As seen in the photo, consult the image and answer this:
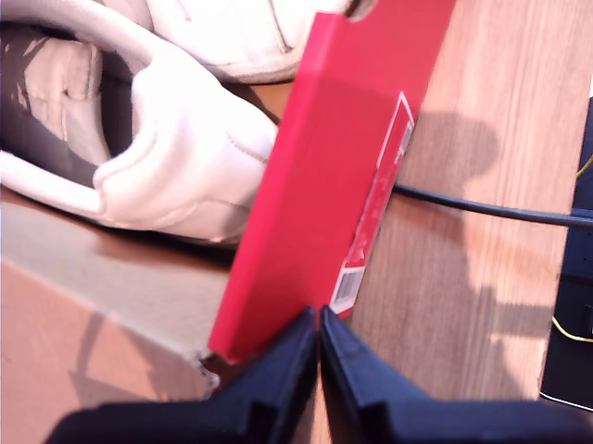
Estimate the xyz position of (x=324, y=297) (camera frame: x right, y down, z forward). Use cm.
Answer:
(0.6, 2.3, 14.1)

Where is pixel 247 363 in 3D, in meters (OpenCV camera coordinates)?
(-0.014, 0.032, 0.101)

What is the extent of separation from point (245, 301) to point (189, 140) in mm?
67

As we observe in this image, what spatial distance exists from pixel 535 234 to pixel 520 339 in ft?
0.149

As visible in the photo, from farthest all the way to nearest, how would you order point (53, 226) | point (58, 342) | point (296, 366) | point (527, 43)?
point (527, 43)
point (53, 226)
point (58, 342)
point (296, 366)

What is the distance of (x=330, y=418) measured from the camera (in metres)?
0.110

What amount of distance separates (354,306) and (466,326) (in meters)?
0.051

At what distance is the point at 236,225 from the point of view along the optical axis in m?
0.174

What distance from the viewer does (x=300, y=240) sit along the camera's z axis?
10.9 cm

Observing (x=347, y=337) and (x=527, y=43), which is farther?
(x=527, y=43)

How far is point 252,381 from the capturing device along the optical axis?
87 millimetres

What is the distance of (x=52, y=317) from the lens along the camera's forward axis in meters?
0.118

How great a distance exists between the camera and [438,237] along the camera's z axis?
0.194m

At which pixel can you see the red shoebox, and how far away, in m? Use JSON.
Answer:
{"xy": [306, 185], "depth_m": 0.102}

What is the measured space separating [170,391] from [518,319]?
14.8 centimetres

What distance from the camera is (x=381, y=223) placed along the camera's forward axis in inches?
7.94

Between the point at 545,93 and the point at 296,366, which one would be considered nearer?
the point at 296,366

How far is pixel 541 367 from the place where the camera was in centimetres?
17.8
